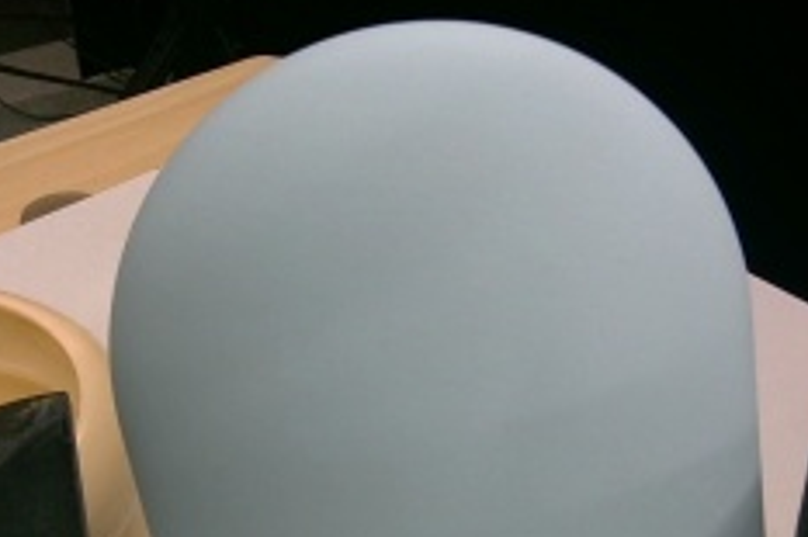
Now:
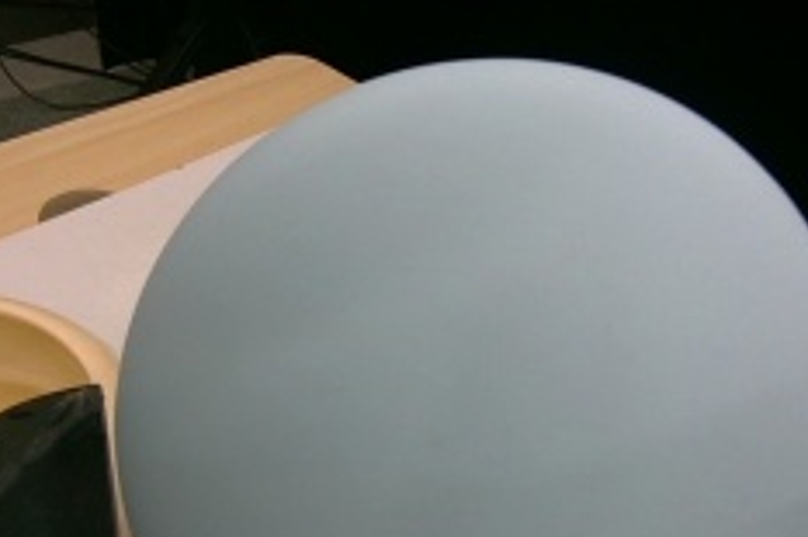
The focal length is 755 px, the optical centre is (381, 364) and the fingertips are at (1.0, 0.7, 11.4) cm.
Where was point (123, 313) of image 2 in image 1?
[106, 310]
